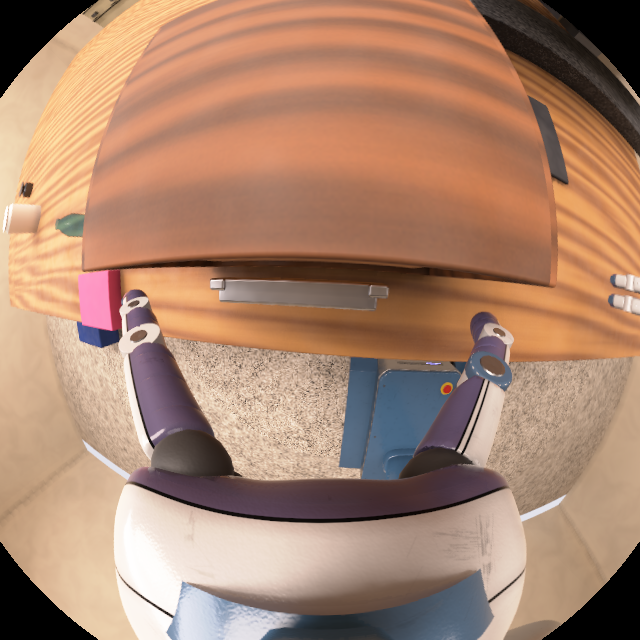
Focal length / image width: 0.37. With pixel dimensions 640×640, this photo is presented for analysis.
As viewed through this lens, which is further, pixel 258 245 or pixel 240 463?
pixel 240 463

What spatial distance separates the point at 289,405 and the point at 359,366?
477 mm

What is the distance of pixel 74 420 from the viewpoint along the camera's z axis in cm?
167.1

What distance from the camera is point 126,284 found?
10.33 inches

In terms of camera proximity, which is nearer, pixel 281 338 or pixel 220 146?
pixel 220 146

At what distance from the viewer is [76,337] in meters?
1.301

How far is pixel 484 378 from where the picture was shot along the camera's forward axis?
66 millimetres

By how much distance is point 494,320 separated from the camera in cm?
10.5

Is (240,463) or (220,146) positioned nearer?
(220,146)

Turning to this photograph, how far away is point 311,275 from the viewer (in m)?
0.230

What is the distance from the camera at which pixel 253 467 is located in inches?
48.66

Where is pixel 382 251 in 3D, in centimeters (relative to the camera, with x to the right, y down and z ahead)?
(1.9, -2.1, 6.7)

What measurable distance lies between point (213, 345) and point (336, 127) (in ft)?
3.864

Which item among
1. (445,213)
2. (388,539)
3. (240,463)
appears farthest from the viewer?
(240,463)

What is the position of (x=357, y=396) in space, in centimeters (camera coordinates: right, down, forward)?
(13.9, 28.5, 83.4)

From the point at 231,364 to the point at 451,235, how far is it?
1167 mm

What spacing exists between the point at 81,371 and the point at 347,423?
2.464m

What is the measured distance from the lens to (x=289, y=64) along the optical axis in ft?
0.177

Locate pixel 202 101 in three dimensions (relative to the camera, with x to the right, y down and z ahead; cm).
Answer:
(-5.1, -9.5, 6.1)

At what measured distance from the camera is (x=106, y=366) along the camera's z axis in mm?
1277

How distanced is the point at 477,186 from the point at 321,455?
1.348 m

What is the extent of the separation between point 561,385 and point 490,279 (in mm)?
1724

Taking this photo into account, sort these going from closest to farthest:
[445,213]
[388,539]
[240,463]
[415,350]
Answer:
[388,539]
[445,213]
[415,350]
[240,463]
